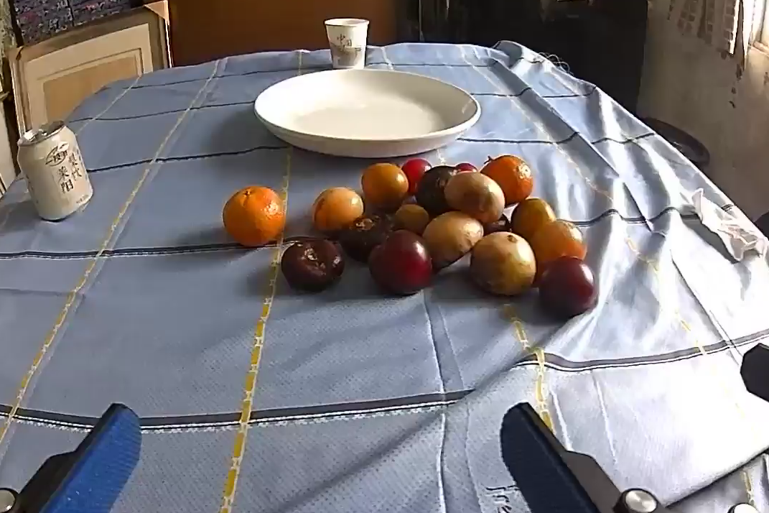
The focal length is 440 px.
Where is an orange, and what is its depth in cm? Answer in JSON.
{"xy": [252, 215], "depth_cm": 31.6}
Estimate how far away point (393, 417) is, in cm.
20.2
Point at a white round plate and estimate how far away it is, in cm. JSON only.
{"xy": [339, 112], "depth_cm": 51.7}
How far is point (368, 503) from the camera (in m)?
0.165
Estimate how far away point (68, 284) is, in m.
0.315
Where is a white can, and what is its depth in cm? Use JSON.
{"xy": [52, 167], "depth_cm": 35.5}
